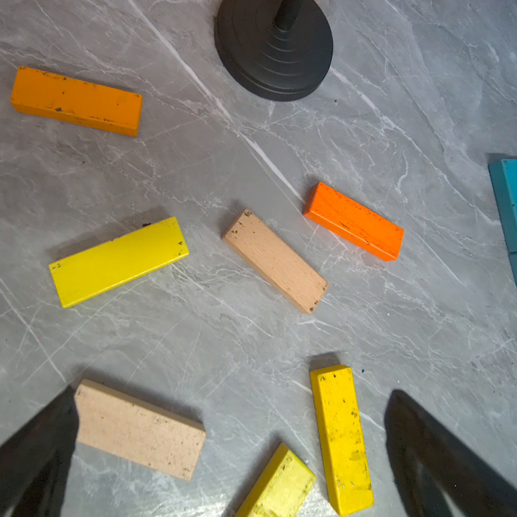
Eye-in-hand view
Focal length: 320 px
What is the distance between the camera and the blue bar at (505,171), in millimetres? 327 mm.
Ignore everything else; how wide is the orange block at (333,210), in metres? 0.032 m.
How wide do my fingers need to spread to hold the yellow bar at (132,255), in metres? 0.029 m.
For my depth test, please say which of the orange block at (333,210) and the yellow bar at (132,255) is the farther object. The orange block.
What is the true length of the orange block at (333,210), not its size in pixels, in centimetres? 9.2 cm.
